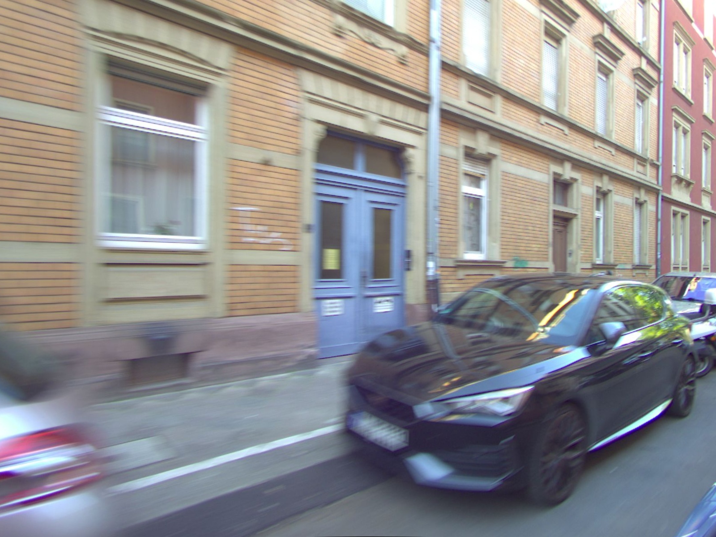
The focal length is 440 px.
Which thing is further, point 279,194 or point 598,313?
point 279,194

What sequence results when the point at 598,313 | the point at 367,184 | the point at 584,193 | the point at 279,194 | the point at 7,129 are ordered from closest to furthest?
the point at 598,313
the point at 7,129
the point at 279,194
the point at 367,184
the point at 584,193

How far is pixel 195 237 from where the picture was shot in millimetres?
5463

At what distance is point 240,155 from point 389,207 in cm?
284

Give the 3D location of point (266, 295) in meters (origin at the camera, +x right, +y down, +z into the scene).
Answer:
(-1.19, 0.34, 5.82)

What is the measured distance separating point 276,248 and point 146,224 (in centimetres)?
156

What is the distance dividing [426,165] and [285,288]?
3.39 metres

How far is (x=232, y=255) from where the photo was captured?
5533 mm

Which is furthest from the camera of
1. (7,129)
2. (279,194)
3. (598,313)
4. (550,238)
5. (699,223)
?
(699,223)

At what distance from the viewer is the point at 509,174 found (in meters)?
9.34

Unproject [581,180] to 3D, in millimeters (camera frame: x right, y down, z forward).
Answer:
(5868, -2219, 11472)

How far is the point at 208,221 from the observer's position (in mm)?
5497

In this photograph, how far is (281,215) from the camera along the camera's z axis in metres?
5.97

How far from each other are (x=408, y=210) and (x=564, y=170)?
17.9ft

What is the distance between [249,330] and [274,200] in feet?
5.43

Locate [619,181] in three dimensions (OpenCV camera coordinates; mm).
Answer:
(7859, -2496, 13082)

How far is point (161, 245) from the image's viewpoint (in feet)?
17.1

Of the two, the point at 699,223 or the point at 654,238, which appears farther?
the point at 699,223

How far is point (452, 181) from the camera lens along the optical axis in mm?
8153

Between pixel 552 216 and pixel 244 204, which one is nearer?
pixel 244 204

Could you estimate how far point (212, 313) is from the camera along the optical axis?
5391mm

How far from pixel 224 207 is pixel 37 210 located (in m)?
1.84

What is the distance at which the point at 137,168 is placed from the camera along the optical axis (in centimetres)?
536
